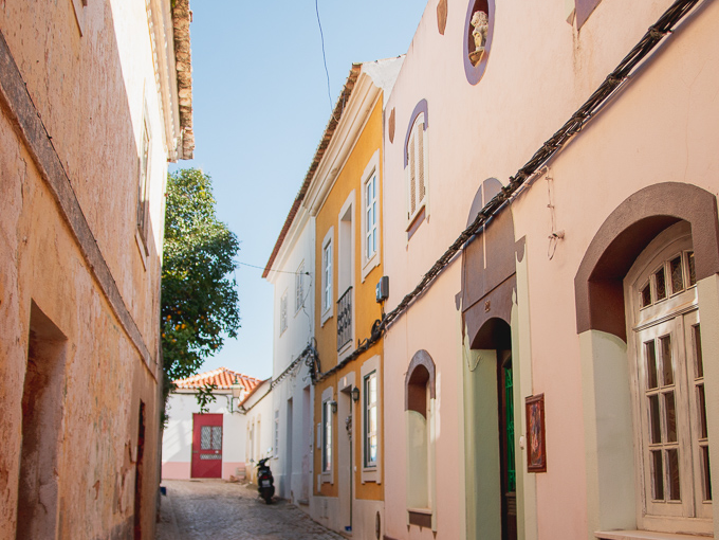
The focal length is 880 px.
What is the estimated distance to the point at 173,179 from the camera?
57.9 feet

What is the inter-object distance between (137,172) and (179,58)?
303 centimetres

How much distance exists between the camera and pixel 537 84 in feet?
20.7

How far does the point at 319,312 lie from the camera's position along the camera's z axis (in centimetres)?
1705

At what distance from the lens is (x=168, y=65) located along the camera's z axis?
35.6ft

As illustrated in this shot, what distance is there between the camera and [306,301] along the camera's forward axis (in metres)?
18.8

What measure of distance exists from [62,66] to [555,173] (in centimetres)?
314

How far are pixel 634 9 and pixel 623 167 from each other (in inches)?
34.4

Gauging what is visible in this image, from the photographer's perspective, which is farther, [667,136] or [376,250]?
[376,250]

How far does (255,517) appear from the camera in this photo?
58.7 feet

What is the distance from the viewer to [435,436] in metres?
9.09

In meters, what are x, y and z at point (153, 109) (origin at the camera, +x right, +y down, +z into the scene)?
(-2.40, -1.87, 10.47)

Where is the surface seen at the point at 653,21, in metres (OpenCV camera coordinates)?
(1.56, -1.31, 4.62)

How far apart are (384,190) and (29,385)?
7948 mm

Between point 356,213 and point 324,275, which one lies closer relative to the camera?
point 356,213

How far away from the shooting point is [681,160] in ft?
13.9

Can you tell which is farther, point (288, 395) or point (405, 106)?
point (288, 395)

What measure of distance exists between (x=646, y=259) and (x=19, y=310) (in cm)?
330

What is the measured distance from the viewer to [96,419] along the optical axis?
609cm

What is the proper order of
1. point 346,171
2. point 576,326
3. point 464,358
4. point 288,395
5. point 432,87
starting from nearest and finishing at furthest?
point 576,326
point 464,358
point 432,87
point 346,171
point 288,395

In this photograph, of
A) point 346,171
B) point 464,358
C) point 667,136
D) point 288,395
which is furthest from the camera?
point 288,395

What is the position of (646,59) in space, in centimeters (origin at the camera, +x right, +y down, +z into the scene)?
(154, -112, 466)

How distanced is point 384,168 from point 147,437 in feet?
15.6
